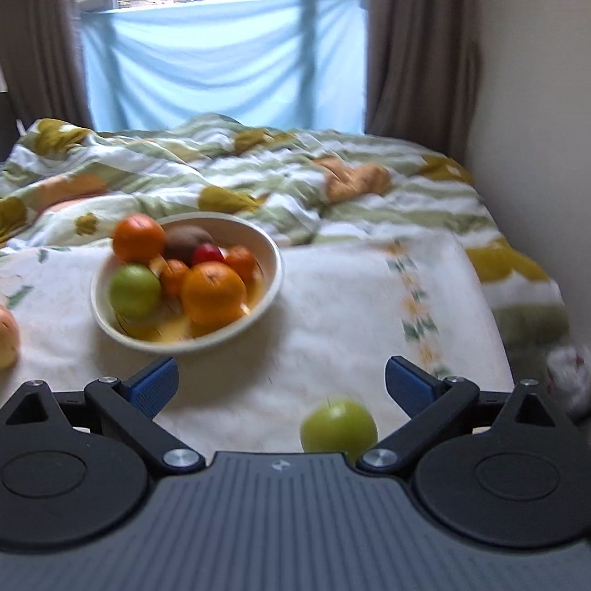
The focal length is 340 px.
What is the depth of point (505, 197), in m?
0.88
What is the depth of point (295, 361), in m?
0.28
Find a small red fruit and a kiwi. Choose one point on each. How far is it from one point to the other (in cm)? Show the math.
Small red fruit: pixel (205, 253), depth ≈ 31.6 cm
Kiwi: pixel (182, 238), depth ≈ 33.5 cm
Gap in the image plane ≈ 3.3 cm
Depth gap = 33.5 - 31.6 = 1.9 cm
Distance = √(gap in the image plane² + depth gap²) = √(3.3² + 1.9²) = 3.8 cm
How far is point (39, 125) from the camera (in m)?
0.89
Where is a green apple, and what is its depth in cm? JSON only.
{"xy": [134, 292], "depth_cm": 28.1}
